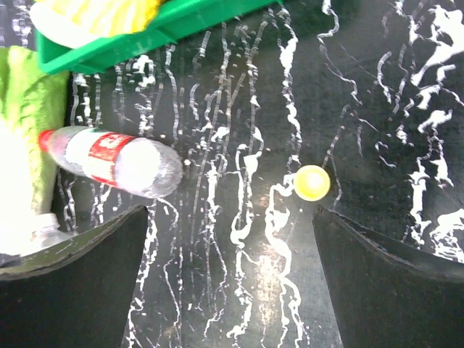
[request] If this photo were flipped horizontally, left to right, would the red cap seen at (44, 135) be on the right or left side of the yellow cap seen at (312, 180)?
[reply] Right
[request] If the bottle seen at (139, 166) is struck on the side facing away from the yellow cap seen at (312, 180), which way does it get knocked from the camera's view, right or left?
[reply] Right
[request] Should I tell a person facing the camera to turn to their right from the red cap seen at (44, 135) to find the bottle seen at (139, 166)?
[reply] No
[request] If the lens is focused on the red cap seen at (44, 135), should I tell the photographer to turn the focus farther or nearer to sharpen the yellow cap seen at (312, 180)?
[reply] Nearer
